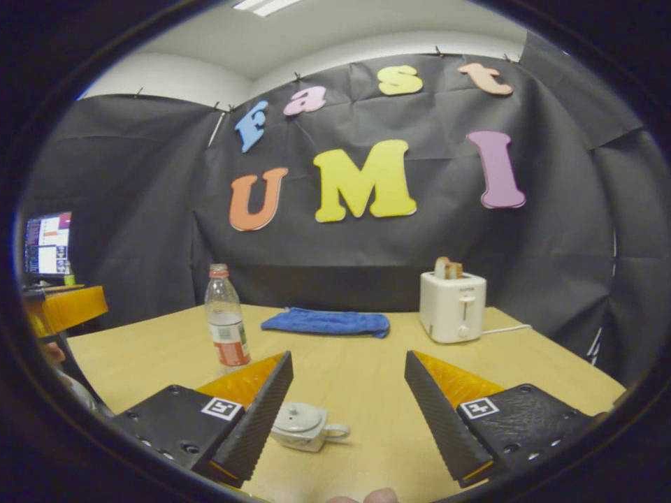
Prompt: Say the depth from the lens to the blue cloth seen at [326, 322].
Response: about 22.9 inches

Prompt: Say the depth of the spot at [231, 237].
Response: about 36.5 inches

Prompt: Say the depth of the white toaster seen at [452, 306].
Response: about 16.0 inches

